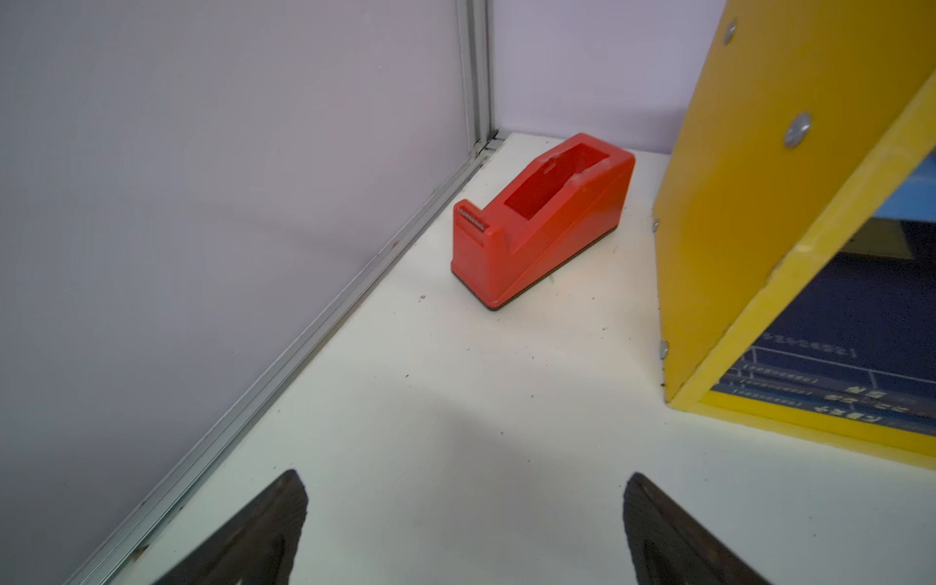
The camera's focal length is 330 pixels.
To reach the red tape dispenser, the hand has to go right.
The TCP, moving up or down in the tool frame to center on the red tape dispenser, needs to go 31 mm up.
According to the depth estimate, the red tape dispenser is 248 mm from the camera.
